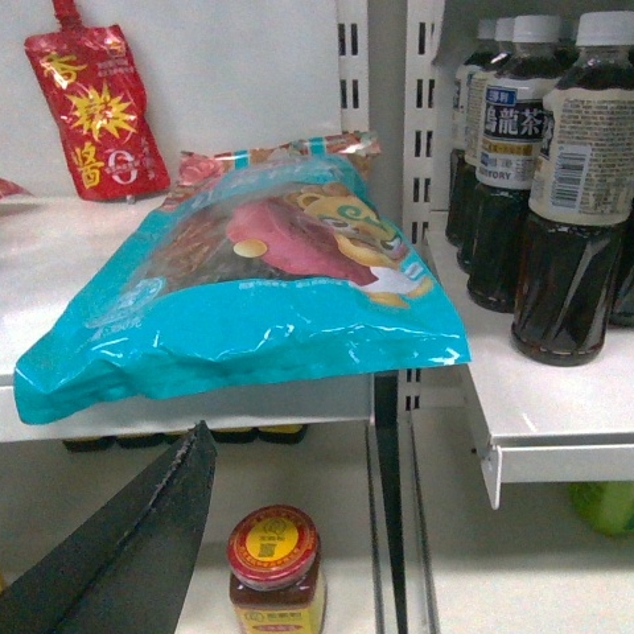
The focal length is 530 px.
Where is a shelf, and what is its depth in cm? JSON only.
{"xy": [633, 396], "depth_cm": 33.3}
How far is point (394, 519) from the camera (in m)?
0.58
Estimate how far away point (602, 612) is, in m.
0.48
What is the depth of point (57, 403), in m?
0.25
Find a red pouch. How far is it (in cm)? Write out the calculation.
Location: (93, 114)
Edges: (54, 116), (143, 83)
Apparent size = √((143 − 54)² + (116 − 83)²) = 95 px
Real size ≈ 9.1 cm
Depth = focal length × real size ÷ apparent size = 530 × 9.1 ÷ 95 = 50.8 cm
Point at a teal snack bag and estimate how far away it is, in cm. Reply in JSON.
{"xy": [264, 291], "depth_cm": 26.2}
